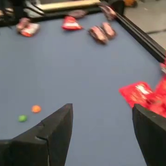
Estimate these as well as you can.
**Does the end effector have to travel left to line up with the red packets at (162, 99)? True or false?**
false

